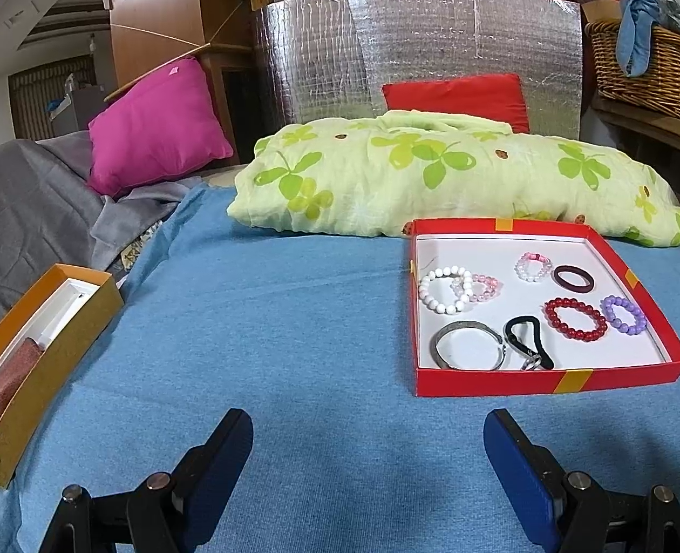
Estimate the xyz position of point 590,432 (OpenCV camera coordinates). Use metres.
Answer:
(0.184, 0.108, 0.171)

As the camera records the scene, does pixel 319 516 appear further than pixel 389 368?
No

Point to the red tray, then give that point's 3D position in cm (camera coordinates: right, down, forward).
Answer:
[549, 382], at (15.6, 7.5, 20.1)

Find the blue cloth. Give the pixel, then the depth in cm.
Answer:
(285, 342), 31.4 cm

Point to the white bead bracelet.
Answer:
(441, 290)

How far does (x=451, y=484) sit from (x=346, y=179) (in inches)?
15.38

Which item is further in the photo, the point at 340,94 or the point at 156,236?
the point at 340,94

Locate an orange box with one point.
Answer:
[36,363]

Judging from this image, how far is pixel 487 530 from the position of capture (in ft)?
0.459

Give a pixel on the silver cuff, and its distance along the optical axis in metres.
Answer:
[468,345], 0.264 metres

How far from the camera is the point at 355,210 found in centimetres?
45.4

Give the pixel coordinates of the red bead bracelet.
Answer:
[576, 319]

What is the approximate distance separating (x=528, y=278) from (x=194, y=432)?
1.202 ft

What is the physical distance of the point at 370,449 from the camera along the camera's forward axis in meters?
0.205

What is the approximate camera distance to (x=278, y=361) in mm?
294

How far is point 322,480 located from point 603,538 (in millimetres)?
190

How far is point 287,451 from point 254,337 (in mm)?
139

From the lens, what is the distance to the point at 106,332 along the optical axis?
394mm

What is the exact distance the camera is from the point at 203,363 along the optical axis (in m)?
0.307

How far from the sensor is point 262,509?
0.177 m

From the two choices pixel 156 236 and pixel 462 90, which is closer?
pixel 156 236

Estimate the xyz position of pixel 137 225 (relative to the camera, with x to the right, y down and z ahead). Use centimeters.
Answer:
(-41.5, -11.8, 58.7)

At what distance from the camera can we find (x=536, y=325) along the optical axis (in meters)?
0.247
